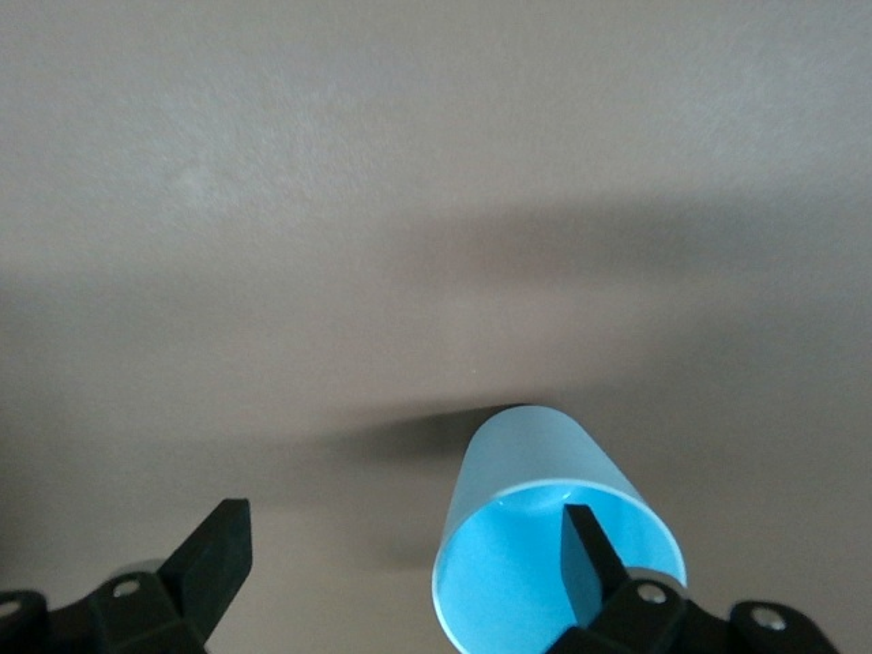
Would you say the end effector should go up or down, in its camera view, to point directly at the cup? up
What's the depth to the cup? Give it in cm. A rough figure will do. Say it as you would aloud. seventeen centimetres
